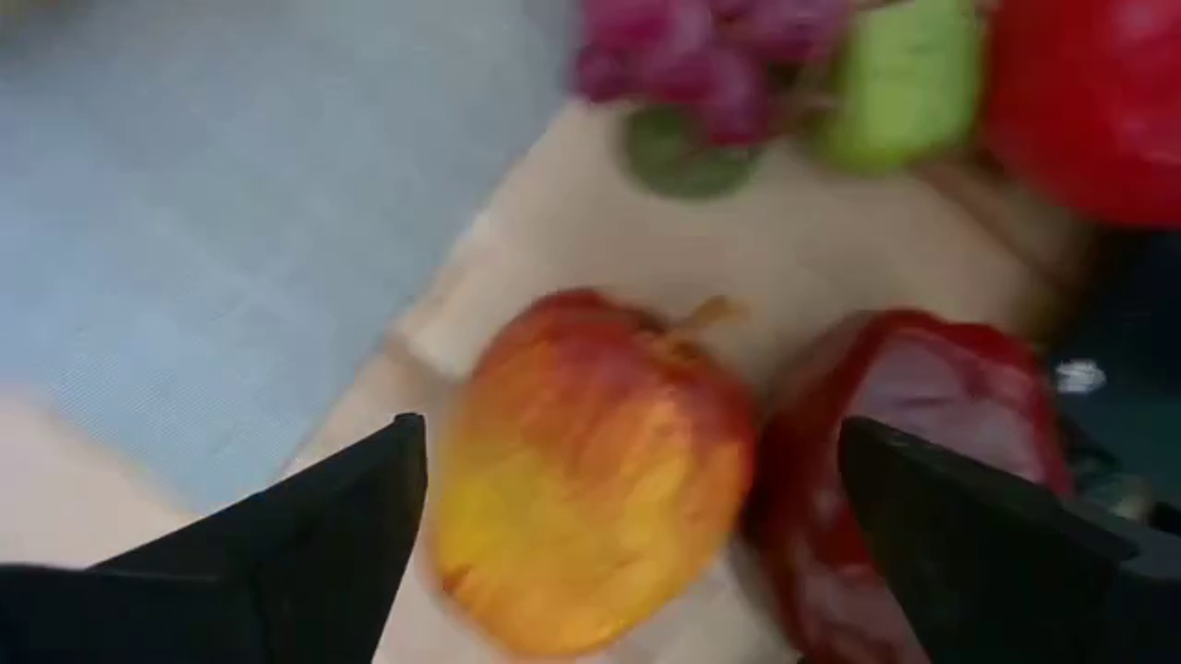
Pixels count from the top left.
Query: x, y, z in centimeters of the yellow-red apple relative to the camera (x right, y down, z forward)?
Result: [0.0, 2.8, 12.6]
